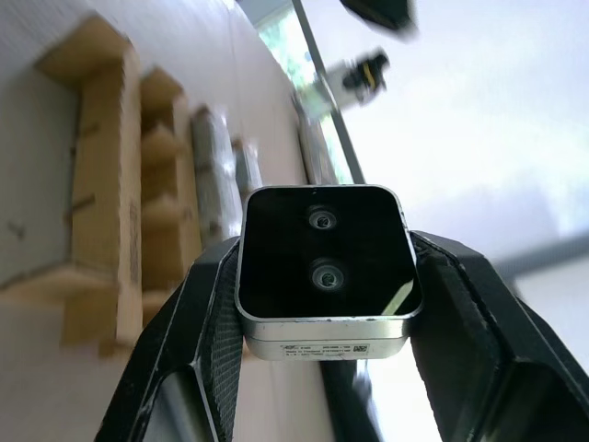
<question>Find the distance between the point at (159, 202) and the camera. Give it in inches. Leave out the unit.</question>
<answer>8.0</answer>
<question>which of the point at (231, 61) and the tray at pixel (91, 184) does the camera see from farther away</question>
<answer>point at (231, 61)</answer>
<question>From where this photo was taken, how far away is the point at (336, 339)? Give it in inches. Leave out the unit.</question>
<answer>3.4</answer>
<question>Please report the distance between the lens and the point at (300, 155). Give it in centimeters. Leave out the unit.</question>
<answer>66.0</answer>
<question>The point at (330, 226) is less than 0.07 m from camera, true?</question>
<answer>no</answer>
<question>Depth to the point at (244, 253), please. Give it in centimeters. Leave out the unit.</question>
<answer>9.0</answer>
